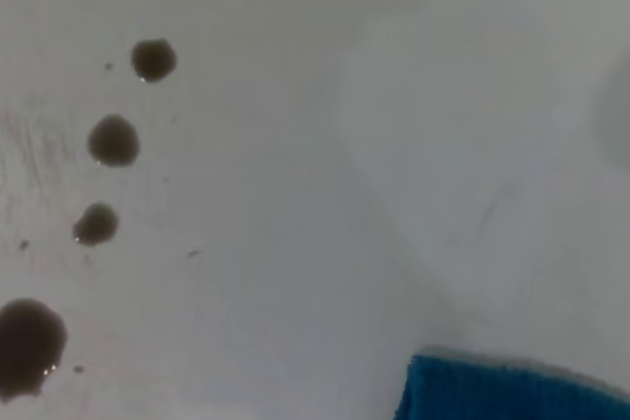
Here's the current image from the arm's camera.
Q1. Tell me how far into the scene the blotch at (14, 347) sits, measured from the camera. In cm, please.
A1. 21.1 centimetres

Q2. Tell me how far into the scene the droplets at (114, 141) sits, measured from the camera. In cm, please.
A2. 21.8 centimetres

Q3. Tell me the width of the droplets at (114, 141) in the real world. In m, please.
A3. 0.015 metres

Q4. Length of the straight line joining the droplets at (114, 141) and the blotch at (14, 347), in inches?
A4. 2.4 inches

